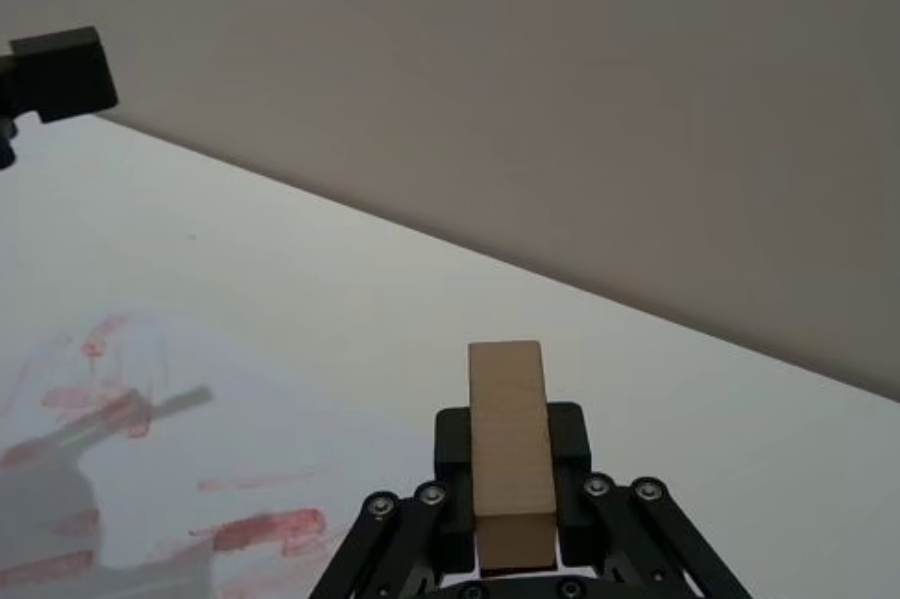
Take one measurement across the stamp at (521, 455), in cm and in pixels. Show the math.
Actual size ≈ 1.7 cm
Opposite edges: (470, 459), (551, 454)
Size in pixels = √((551 - 470)² + (459 - 454)²) = 81 px
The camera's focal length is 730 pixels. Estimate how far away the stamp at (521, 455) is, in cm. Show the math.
Distance = focal length × actual size / size in pixels = 730 × 1.7 / 81 = 15.3 cm
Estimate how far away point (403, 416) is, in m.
0.338
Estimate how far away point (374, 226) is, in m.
0.486
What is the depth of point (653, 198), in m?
0.405
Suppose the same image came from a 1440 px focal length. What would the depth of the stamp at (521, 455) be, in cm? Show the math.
Distance = focal length × actual size / size in pixels = 1440 × 1.7 / 81 = 30.2 cm
